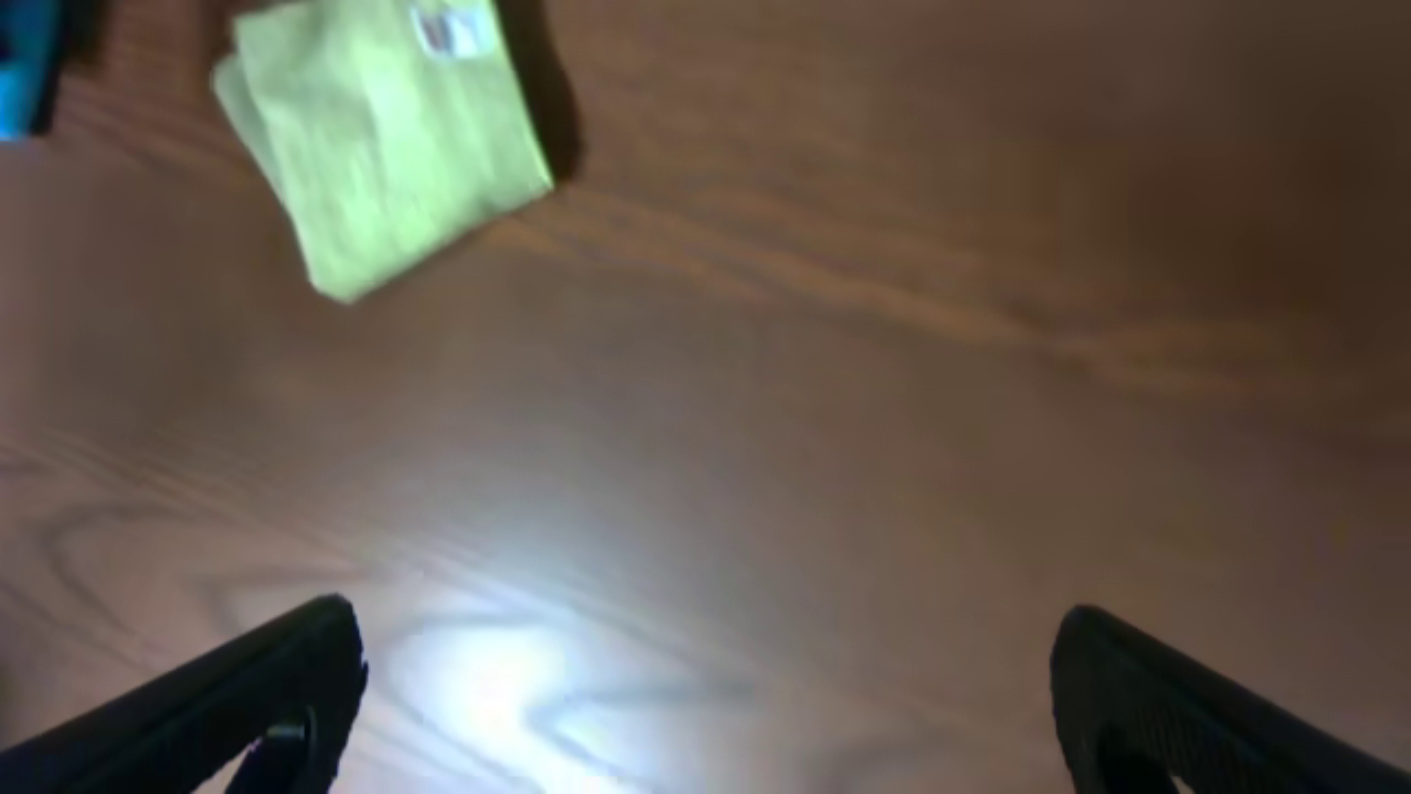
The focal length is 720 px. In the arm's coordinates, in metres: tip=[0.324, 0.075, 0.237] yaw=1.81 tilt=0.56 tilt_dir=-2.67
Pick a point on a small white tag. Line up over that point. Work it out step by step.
Small white tag: pixel (457, 34)
Spot straight below the gripper: (774, 527)
Offset right in the picture: about -0.148 m
Offset up in the picture: about 0.233 m
Picture right, in the arm's axes = (cos(yaw), sin(yaw)) = (cos(1.81), sin(1.81)) = (-0.237, 0.972)
Picture up, in the arm's axes = (-sin(yaw), cos(yaw)) = (-0.972, -0.237)
Move = offset right * picture right + offset up * picture up = -0.148 * (-0.237, 0.972) + 0.233 * (-0.972, -0.237) = (-0.191, -0.199) m
New position = tip + move = (0.324, 0.075) + (-0.191, -0.199) = (0.133, -0.124) m
Length of the move = sqrt((-0.191)^2 + (-0.199)^2) = 0.276 m
Already lined up (within 0.02 m)? 0.276 >= 0.02, so no
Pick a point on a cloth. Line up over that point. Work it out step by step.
Cloth: pixel (369, 98)
Spot straight below the gripper: (774, 527)
Offset right in the picture: about -0.196 m
Offset up in the picture: about 0.206 m
Picture right, in the arm's axes = (cos(yaw), sin(yaw)) = (cos(1.81), sin(1.81)) = (-0.237, 0.972)
Picture up, in the arm's axes = (-sin(yaw), cos(yaw)) = (-0.972, -0.237)
Move = offset right * picture right + offset up * picture up = -0.196 * (-0.237, 0.972) + 0.206 * (-0.972, -0.237) = (-0.154, -0.239) m
New position = tip + move = (0.324, 0.075) + (-0.154, -0.239) = (0.170, -0.164) m
Length of the move = sqrt((-0.154)^2 + (-0.239)^2) = 0.284 m
Already lined up (within 0.02 m)? 0.284 >= 0.02, so no
